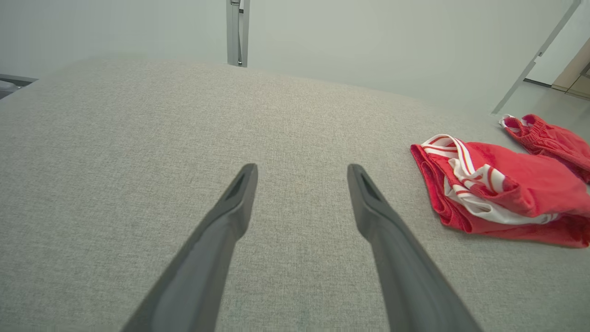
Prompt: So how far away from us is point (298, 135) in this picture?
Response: 28.5 centimeters from the camera.

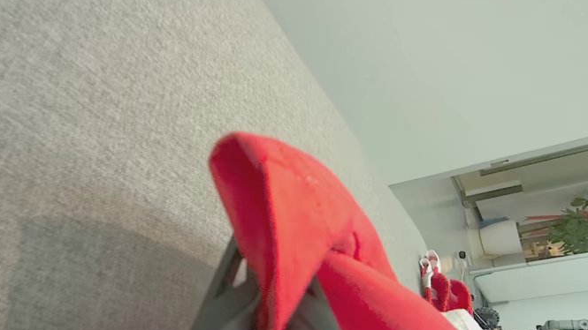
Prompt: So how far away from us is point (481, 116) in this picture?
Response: 81.5 centimeters from the camera.

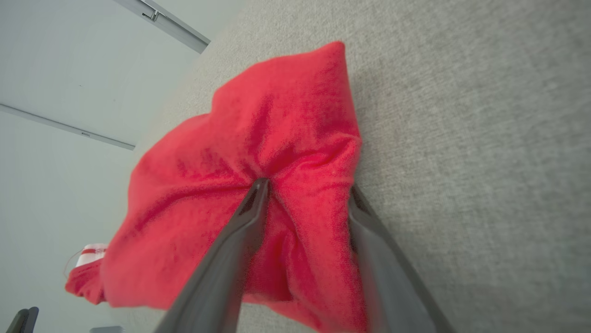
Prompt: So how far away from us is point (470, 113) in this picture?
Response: 7.6 centimeters from the camera.

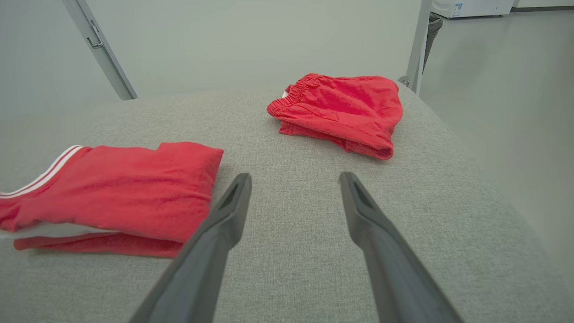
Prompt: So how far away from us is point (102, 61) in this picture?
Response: 71.1 centimeters from the camera.

